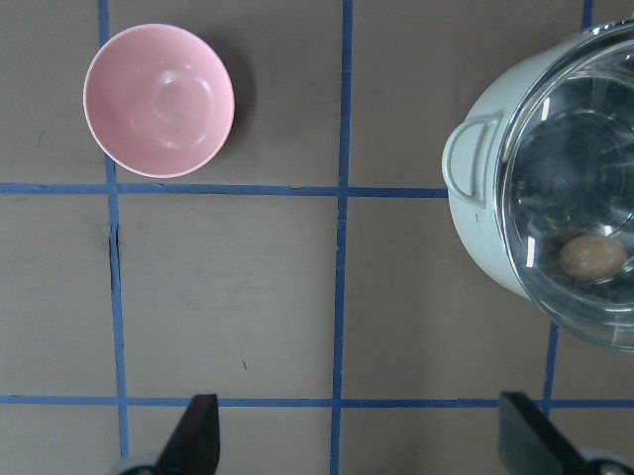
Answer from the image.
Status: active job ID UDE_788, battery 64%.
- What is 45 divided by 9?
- 45 divided by 9 is 5.
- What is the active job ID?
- The active job ID is UDE_788.
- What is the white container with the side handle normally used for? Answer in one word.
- Cooking
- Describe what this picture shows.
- A pink bowl and a white pot with a brown rounded object showing in it sit on a brownish surface marked with a grid of blue lines.
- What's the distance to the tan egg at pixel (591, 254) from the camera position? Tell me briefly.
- About 42.3 cm.
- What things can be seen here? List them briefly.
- bowl, pot, brown rounded object, blue tape, gripper fingers
